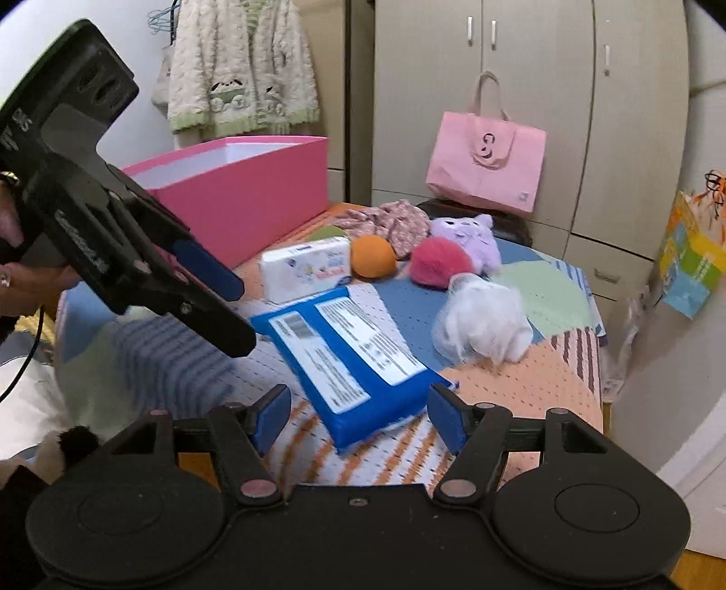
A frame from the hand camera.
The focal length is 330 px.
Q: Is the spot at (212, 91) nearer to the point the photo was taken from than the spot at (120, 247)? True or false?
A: False.
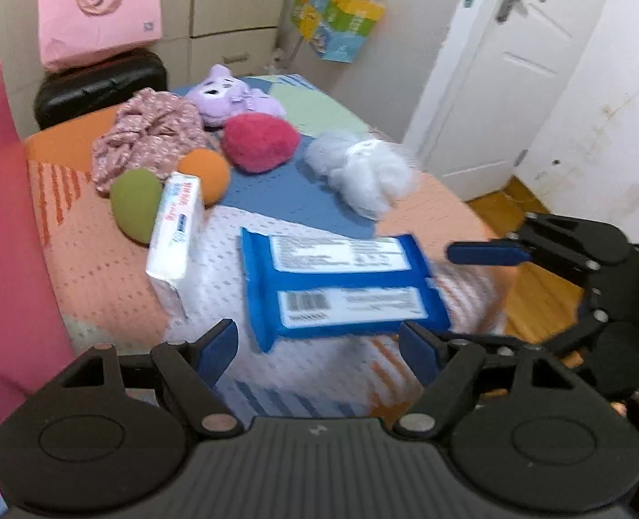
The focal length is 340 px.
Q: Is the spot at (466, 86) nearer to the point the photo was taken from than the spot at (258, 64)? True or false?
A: True.
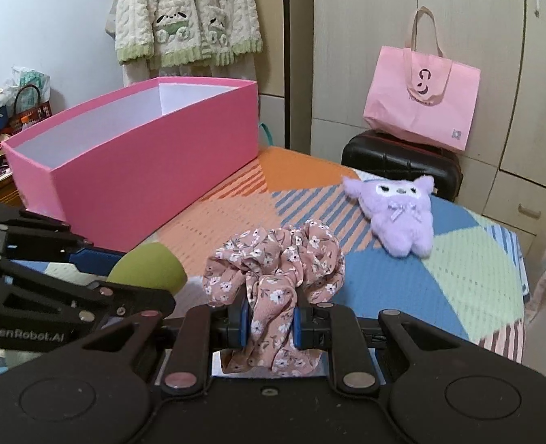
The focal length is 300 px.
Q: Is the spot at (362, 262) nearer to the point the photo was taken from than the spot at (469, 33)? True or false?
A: True.
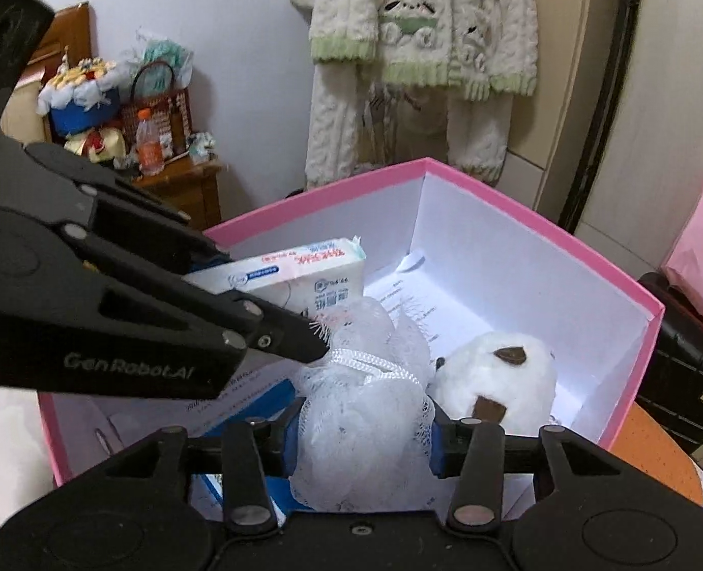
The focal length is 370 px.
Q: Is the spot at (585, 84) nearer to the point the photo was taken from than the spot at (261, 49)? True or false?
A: True.
